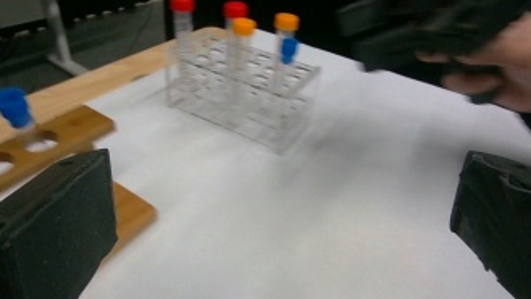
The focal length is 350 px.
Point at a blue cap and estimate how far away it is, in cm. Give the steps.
Position in the image: (8, 101)
Edges: (2, 115), (25, 95)
Apparent size = √((25 − 2)² + (115 − 95)²) = 30 px
Physical size ≈ 1.6 cm
Distance = focal length × physical size / apparent size = 350 × 1.6 / 30 = 18.7 cm
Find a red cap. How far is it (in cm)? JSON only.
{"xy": [183, 4], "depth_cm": 34.7}
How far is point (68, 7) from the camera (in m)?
2.090
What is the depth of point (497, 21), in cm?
23.3
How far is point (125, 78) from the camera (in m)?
0.512
